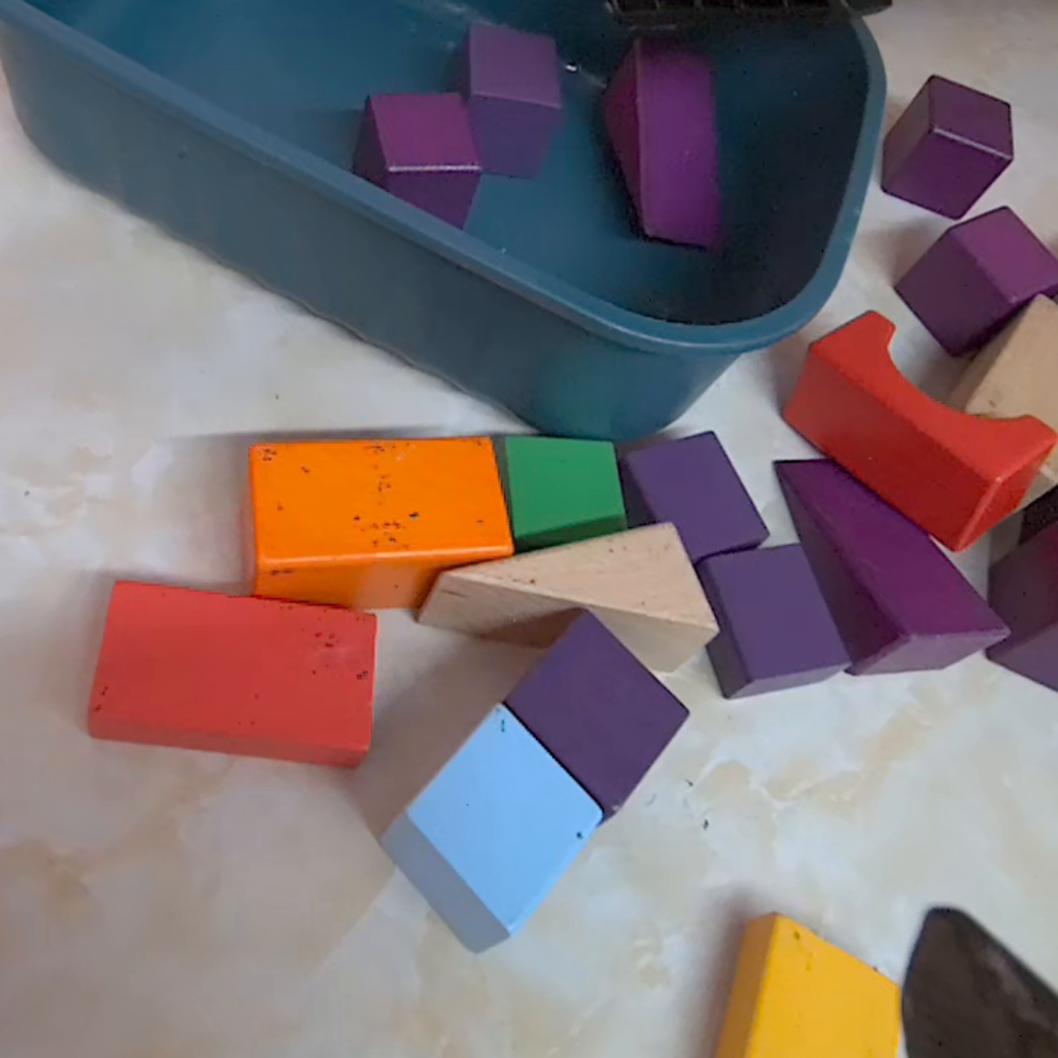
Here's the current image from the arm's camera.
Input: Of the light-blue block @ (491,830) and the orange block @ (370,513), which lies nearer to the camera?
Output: Pretty sure it's the light-blue block.
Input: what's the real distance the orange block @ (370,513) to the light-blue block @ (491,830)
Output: Just about 67 mm.
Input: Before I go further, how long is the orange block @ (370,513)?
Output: It's 58 mm long.
